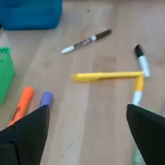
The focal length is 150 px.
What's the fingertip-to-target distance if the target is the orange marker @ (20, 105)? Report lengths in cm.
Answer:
17.9 centimeters.
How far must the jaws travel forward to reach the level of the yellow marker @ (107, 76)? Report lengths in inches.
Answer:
6.9 inches.
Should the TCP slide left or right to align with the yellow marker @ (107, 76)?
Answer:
Right.
